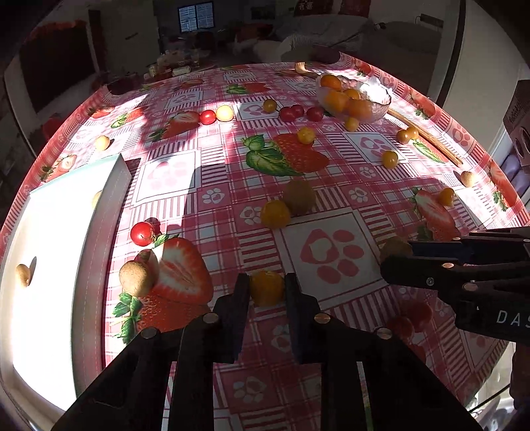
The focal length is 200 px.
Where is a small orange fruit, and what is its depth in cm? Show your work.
Location: (267, 288)
Opposite edges: (266, 270), (266, 307)
Size in the image = 307 - 270 = 37 px
True size: about 2.2 cm
Depth = focal length * true size / size in the image = 200 * 2.2 / 37 = 11.9 cm
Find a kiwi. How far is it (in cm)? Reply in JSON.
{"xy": [136, 277], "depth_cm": 10.8}
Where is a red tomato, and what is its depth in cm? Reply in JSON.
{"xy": [142, 233], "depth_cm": 13.2}
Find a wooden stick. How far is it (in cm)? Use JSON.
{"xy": [427, 138], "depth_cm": 24.9}
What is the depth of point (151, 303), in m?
0.118
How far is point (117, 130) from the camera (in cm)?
27.2
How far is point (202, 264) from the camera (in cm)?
13.5
